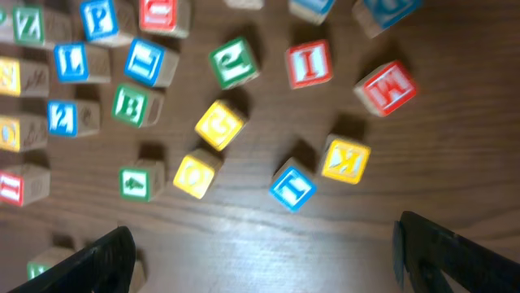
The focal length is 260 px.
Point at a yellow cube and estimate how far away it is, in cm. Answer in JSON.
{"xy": [221, 123], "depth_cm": 21.8}
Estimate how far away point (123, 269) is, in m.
0.088
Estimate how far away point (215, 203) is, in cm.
26.6
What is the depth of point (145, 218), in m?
0.282
